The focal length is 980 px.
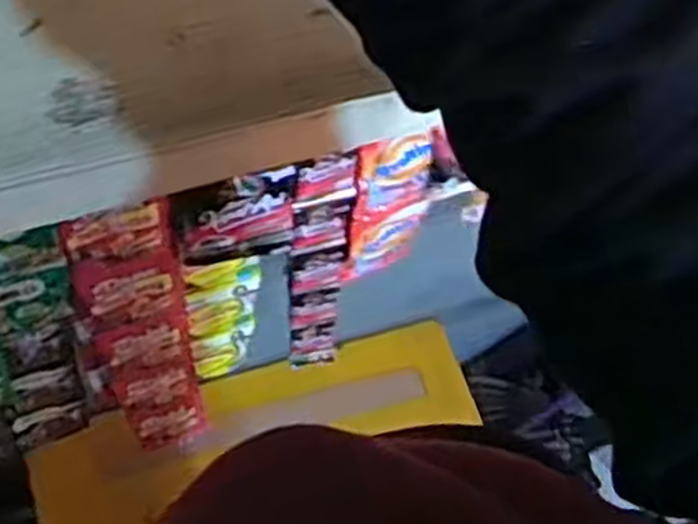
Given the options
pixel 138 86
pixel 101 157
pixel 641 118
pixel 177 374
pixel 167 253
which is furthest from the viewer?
pixel 177 374

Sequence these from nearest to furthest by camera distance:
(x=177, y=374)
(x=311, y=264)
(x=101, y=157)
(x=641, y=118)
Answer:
(x=641, y=118)
(x=101, y=157)
(x=311, y=264)
(x=177, y=374)

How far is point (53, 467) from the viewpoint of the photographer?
1.55 metres

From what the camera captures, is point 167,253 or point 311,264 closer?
point 167,253

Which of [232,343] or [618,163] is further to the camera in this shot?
[232,343]

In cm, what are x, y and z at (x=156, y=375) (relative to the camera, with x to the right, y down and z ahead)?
(-19.9, 11.7, 100.5)

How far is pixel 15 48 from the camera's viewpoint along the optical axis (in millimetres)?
447

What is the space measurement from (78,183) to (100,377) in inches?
23.23

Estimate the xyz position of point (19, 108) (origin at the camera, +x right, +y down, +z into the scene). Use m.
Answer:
(-0.147, -0.069, 0.434)

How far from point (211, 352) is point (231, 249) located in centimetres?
28.8

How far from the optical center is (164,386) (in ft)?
3.43

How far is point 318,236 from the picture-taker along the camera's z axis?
843 millimetres

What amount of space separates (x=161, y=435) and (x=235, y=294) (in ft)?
0.96

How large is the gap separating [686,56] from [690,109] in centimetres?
1.3

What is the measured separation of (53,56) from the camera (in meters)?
0.45

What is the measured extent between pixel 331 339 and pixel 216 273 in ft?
0.72

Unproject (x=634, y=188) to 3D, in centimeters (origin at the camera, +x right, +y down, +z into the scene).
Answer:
(6.5, -1.7, 22.5)

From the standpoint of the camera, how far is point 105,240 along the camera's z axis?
742 millimetres

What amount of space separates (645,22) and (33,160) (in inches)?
11.39

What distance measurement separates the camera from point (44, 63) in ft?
1.46

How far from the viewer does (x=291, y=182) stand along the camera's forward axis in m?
0.73

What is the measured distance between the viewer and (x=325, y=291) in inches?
38.20

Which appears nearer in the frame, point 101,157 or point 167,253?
point 101,157
